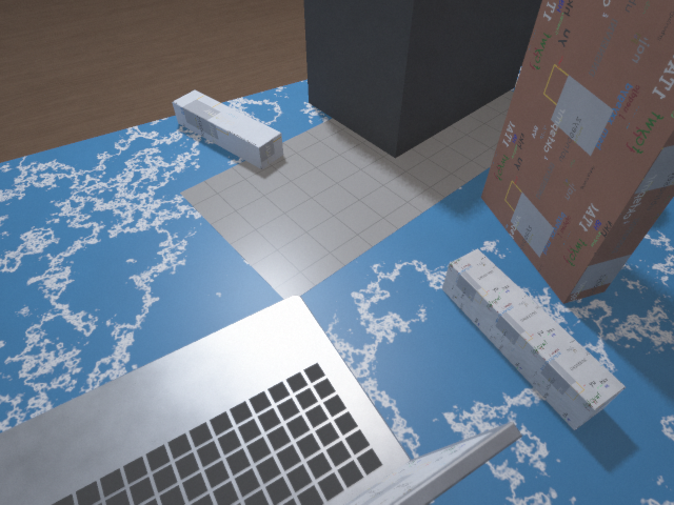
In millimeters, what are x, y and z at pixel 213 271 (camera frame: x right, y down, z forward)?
(-144, 23, 548)

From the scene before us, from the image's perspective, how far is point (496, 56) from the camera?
2.350 feet

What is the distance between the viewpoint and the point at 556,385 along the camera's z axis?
1.387 feet

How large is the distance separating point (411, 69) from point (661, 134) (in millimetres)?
314

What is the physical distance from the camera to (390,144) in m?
0.681

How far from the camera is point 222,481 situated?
1.265 feet

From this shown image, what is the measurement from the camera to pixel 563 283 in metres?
0.509

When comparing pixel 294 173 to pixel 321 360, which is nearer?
pixel 321 360

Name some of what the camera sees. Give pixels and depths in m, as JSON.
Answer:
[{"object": "box", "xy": [531, 340], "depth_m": 0.435}]

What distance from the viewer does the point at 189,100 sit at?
2.357 ft

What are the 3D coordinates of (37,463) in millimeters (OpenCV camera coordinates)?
(-252, 178, 395)

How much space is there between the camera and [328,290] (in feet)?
1.739

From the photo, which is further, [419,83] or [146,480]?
[419,83]

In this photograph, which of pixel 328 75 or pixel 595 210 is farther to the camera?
pixel 328 75

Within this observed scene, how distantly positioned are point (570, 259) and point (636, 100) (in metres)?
0.174

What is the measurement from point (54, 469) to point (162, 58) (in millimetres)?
2218

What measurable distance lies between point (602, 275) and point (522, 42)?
438mm

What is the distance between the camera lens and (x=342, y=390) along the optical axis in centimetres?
43.8
